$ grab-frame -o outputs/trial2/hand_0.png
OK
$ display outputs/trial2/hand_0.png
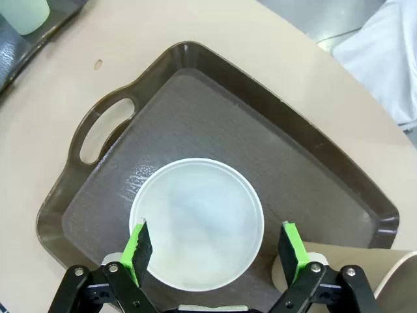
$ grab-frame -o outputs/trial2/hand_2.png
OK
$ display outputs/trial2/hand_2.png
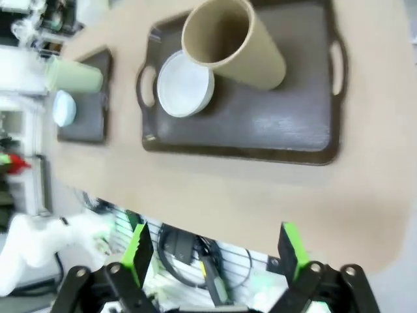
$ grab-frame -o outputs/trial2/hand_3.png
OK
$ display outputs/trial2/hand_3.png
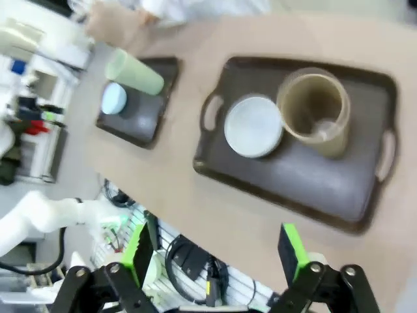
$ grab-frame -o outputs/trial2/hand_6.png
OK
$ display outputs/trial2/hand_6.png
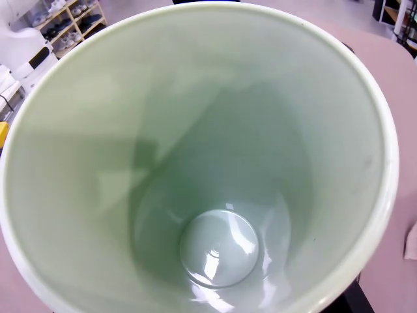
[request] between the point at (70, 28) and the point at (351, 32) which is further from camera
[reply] point at (70, 28)
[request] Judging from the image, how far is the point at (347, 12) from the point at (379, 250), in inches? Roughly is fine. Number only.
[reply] 115
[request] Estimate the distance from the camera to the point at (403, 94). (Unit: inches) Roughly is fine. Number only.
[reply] 9
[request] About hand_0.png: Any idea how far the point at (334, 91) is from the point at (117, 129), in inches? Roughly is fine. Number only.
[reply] 11
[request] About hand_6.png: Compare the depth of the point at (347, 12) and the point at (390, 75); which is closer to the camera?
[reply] point at (390, 75)
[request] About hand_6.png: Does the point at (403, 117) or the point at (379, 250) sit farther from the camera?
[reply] point at (403, 117)
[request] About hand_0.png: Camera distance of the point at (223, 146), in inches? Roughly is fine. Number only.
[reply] 10
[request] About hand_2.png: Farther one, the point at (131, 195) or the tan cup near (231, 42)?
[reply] point at (131, 195)
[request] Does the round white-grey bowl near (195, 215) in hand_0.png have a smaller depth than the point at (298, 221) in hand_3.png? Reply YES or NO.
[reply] YES.
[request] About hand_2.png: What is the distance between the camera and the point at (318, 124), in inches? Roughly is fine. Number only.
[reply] 13
